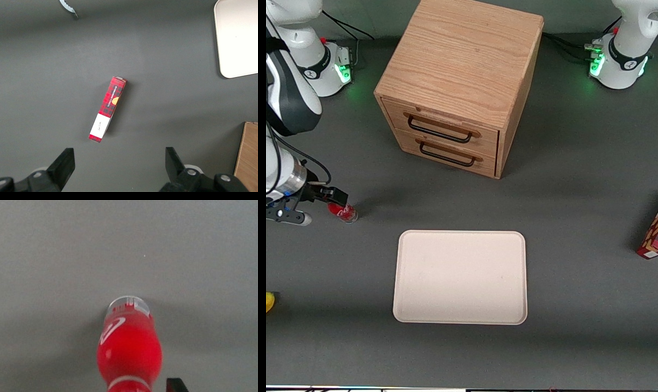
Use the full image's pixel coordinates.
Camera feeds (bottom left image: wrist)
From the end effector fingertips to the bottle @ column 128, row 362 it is 4 cm.
